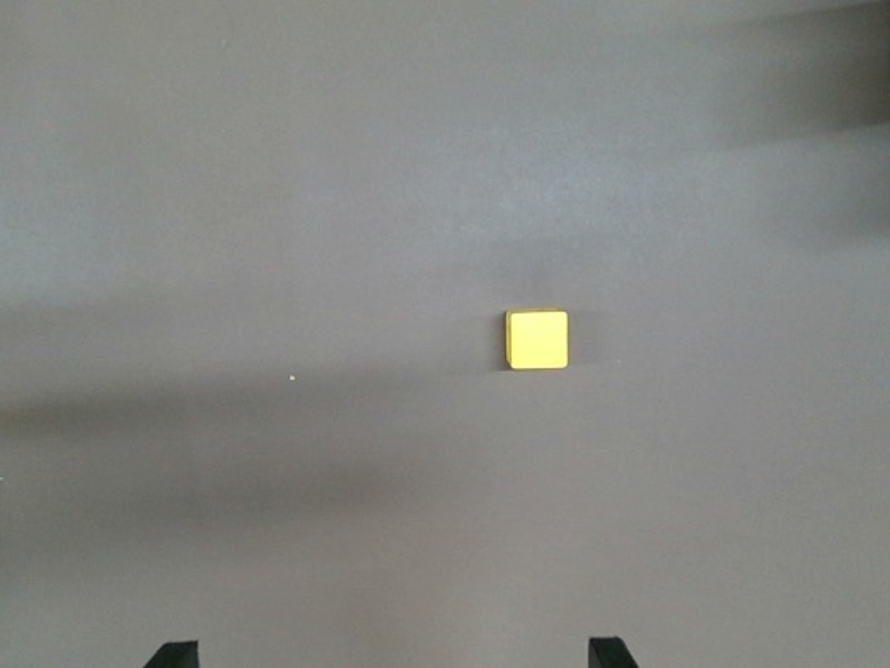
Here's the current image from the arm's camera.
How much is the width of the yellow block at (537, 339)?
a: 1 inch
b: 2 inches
b
